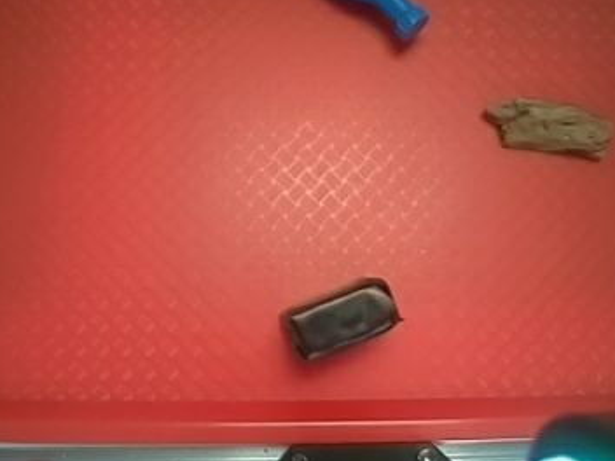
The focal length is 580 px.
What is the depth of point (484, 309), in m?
0.299
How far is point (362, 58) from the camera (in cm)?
30.4
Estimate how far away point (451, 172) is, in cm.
30.2
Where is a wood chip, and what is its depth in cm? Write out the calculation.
Pixel: (551, 130)
Opposite edges: (487, 119), (611, 135)
Size in the image = √((611 − 487)² + (135 − 119)²) = 125 px
Physical size ≈ 6.5 cm
Depth = focal length × physical size ÷ size in the image = 580 × 6.5 ÷ 125 = 30.2 cm
